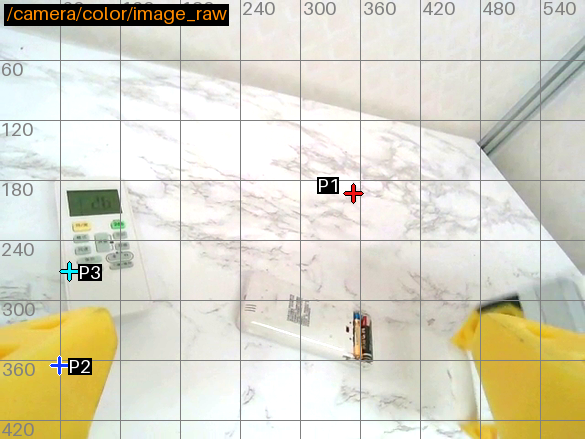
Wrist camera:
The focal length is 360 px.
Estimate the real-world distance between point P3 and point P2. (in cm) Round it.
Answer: 21
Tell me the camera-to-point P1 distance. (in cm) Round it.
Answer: 48
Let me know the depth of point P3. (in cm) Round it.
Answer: 25
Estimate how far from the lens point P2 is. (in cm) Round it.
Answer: 7
